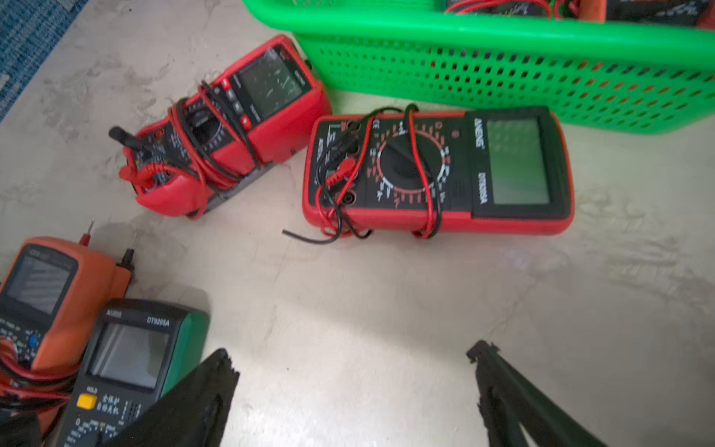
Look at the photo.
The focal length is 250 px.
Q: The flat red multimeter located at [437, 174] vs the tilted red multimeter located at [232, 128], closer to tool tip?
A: The nearer one: the flat red multimeter.
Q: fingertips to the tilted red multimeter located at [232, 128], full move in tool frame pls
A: It's 3.9 inches to the left, 2.4 inches up and 5.8 inches forward in the gripper's frame.
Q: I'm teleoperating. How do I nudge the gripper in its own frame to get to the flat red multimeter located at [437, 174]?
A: Using the gripper's own axes, the move from the fingertips to the flat red multimeter located at [437, 174] is 2.3 inches to the right, 1.4 inches up and 4.4 inches forward.
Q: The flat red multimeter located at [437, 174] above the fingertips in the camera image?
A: Yes.
